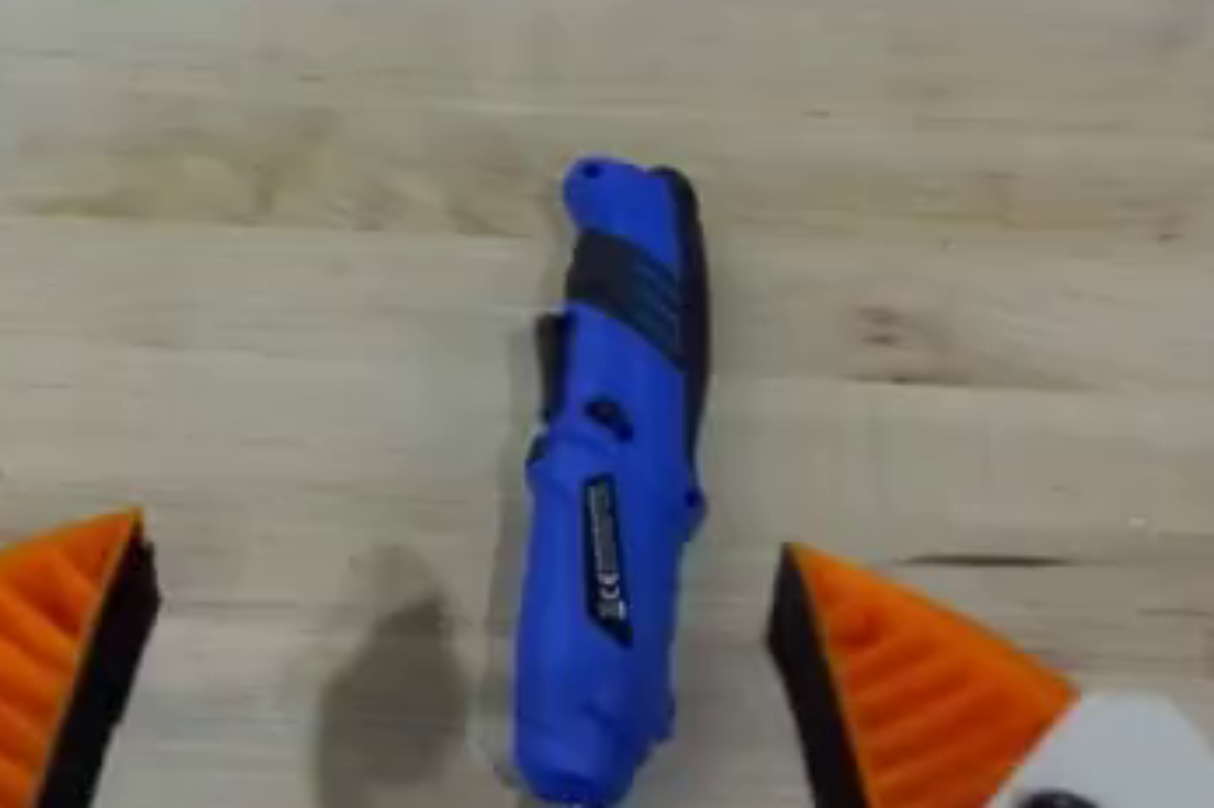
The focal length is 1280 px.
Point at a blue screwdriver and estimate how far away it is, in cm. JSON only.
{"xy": [624, 344], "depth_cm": 39.7}
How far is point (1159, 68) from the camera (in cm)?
45.0
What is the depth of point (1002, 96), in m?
0.450
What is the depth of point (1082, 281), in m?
0.435
